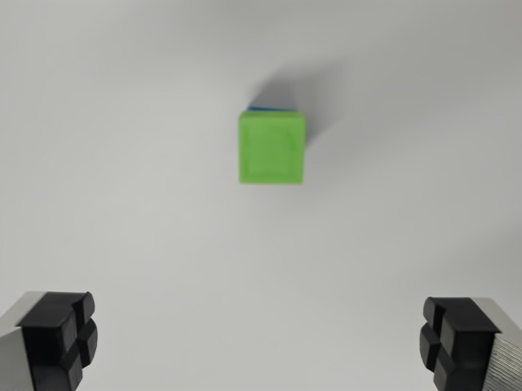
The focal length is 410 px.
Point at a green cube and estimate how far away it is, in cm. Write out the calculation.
Location: (271, 134)
Edge pixels: (239, 147), (304, 147)
Size in the image = 304 − 239 = 65 px
True size ≈ 5.3 cm
Distance from the camera = focal length × true size ÷ size in the image = 410 × 5.3 ÷ 65 = 33.4 cm
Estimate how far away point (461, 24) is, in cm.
40.3
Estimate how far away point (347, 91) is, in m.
0.42
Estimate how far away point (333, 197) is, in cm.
45.6
